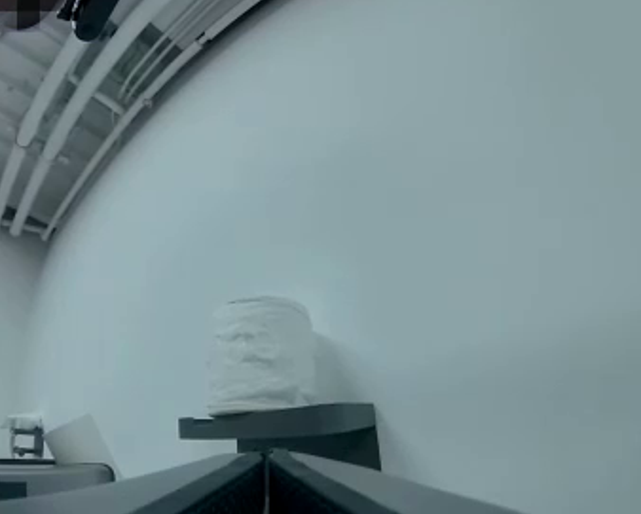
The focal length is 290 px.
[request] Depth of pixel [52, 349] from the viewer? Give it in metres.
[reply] Close to 0.760 metres.
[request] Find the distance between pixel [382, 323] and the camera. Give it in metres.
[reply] Approximately 0.278 metres.
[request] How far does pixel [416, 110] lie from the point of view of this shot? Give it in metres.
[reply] That's 0.387 metres.
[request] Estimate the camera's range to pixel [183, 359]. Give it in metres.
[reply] Estimated at 0.387 metres.
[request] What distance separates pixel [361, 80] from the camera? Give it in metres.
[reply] It's 0.479 metres away.
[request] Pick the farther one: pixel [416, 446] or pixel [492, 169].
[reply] Pixel [492, 169] is the farther one.
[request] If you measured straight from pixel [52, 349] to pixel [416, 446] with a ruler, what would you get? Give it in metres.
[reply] About 1.239 metres.
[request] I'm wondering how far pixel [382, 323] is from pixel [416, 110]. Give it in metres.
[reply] Around 0.296 metres.
